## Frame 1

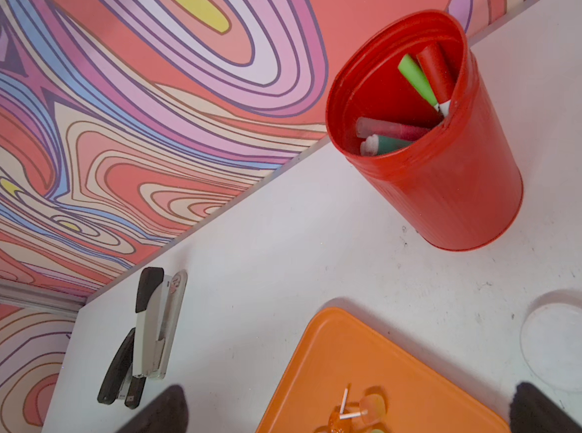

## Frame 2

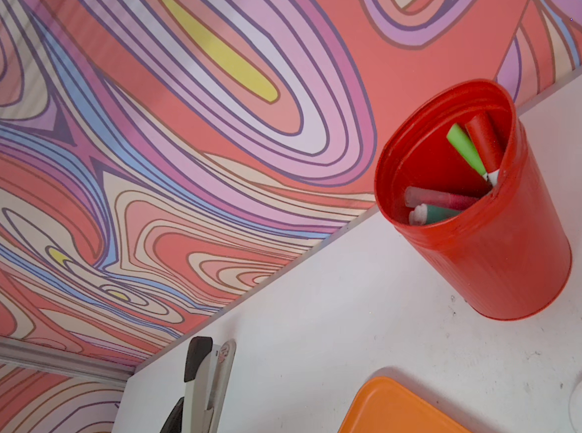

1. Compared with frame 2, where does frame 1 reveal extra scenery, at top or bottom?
bottom
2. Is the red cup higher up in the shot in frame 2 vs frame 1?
no
